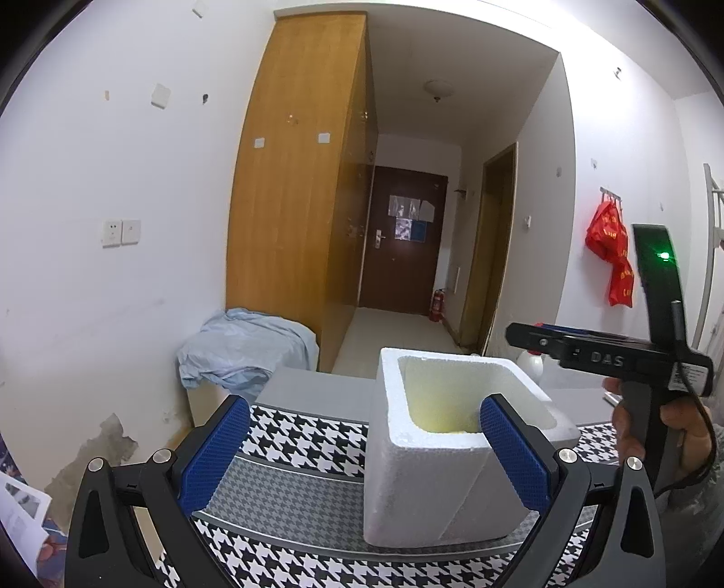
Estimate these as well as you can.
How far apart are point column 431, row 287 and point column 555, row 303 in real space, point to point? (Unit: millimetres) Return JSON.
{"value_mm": 2638}
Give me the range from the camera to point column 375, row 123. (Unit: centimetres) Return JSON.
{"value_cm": 272.6}
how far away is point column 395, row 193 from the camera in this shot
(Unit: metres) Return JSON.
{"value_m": 3.586}
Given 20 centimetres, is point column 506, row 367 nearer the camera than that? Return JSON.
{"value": false}
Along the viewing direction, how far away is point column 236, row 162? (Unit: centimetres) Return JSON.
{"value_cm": 124.6}
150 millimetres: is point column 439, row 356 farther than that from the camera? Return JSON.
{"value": true}
